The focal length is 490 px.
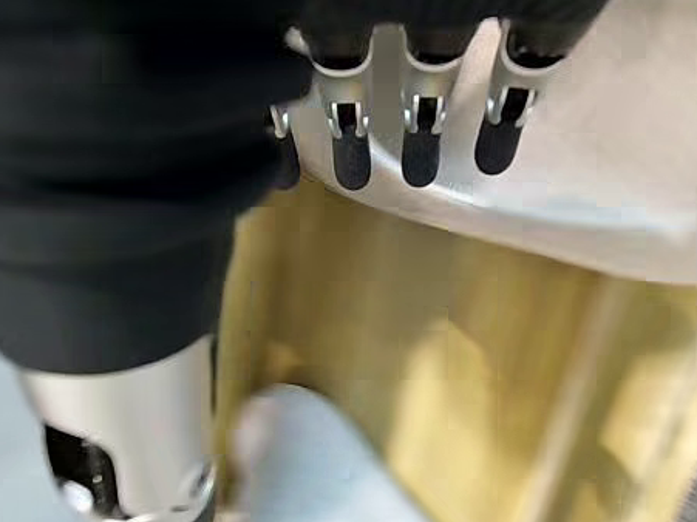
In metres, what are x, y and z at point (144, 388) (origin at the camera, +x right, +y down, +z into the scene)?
(-0.024, 0.015, 0.056)

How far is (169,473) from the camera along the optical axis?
0.199 ft

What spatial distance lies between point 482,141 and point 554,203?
5.5 centimetres

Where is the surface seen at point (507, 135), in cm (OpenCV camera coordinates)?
(4.5, -3.5, 14.0)

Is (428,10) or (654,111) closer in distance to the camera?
(428,10)

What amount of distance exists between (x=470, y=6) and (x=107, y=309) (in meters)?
0.064

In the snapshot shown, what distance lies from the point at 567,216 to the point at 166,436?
0.540 ft

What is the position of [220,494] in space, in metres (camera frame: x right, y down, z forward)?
(-0.084, 0.154, 0.309)

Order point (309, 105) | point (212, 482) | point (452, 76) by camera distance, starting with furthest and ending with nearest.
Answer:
1. point (309, 105)
2. point (452, 76)
3. point (212, 482)

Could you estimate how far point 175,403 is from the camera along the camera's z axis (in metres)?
0.059

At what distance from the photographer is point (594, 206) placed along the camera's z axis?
0.182m

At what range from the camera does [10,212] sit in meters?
0.044

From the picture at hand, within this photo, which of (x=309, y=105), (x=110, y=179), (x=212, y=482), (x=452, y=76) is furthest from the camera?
(x=309, y=105)

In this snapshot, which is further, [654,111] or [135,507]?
[654,111]

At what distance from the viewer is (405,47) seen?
0.408ft

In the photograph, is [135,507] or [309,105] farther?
[309,105]

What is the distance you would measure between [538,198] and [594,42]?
2.39 inches

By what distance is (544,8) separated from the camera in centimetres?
7.6

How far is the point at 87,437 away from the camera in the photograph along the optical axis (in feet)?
0.177

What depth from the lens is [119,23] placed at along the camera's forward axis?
41 millimetres

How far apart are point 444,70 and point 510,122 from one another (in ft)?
0.082

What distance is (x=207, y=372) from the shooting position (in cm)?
6.4
